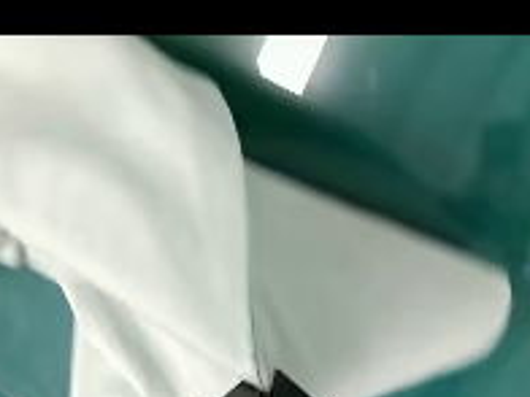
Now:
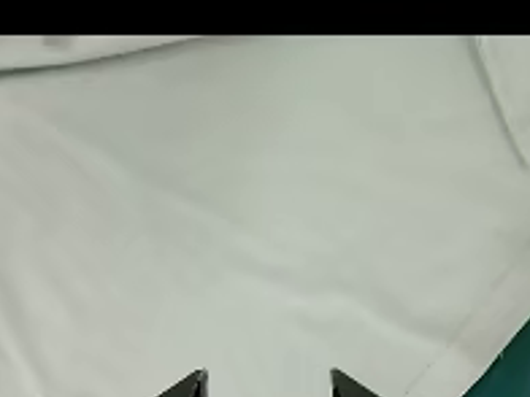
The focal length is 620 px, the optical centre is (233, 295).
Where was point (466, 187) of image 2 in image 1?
out of view
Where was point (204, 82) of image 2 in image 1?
out of view
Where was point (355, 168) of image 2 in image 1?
out of view
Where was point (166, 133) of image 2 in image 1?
out of view
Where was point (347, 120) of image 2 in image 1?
out of view
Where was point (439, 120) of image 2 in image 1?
out of view
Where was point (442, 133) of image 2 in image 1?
out of view
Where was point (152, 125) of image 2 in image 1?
out of view
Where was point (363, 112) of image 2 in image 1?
out of view
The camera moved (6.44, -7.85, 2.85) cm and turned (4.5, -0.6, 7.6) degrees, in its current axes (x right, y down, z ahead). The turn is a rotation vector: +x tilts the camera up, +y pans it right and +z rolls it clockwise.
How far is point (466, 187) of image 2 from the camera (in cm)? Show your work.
Match in image 1: out of view, so can't triangulate
Depth ~ 28.8 cm
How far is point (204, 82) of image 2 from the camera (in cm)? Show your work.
Match in image 1: out of view, so can't triangulate
Depth ~ 31.6 cm
